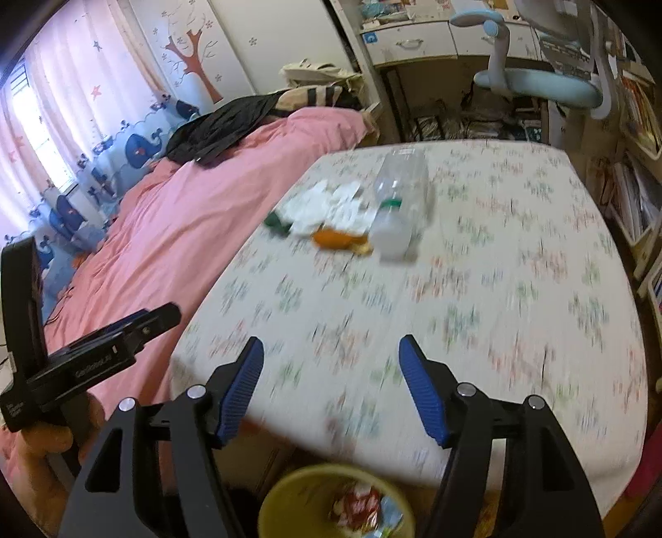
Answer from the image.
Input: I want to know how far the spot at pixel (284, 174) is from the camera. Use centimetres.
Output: Roughly 47.8 cm from the viewpoint.
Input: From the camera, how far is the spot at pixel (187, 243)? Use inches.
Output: Depth: 13.6 in.
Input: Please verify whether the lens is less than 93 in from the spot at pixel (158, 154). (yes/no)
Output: yes
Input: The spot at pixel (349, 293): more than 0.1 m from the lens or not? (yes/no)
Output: yes
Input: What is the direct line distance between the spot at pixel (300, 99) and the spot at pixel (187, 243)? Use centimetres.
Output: Close to 65.0 cm.
